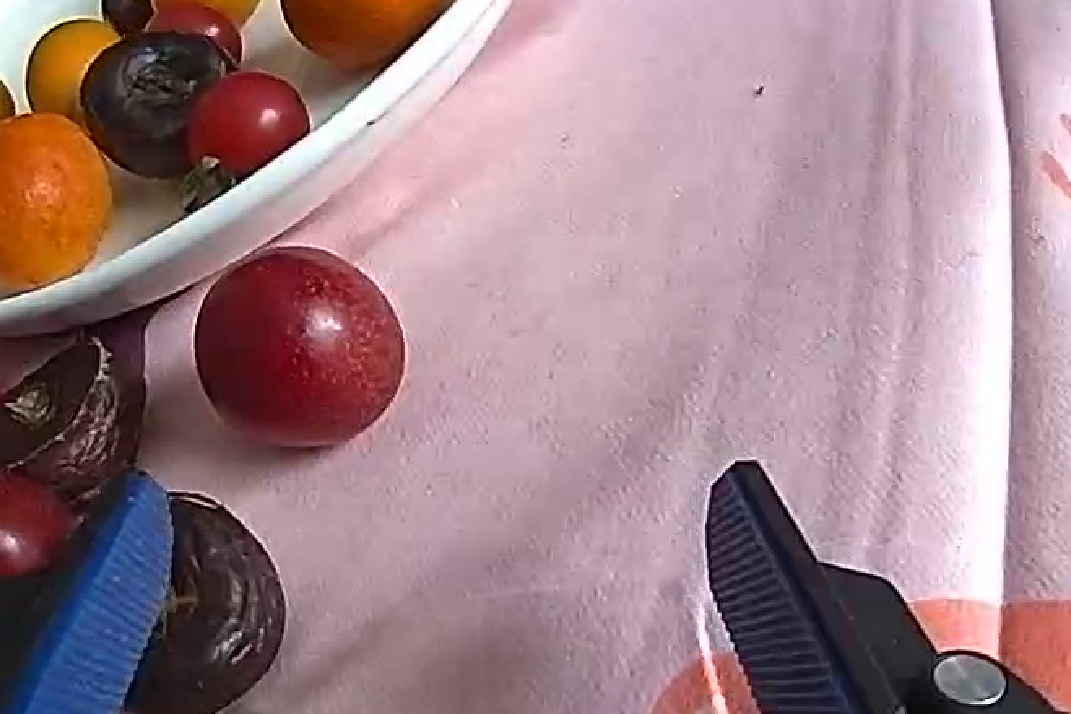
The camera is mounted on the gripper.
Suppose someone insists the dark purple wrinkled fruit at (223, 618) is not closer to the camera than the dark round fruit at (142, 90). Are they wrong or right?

Wrong.

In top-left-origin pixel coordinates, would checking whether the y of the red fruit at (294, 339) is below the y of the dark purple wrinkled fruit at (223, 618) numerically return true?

Yes.

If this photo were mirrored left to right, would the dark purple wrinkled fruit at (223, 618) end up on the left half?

No.

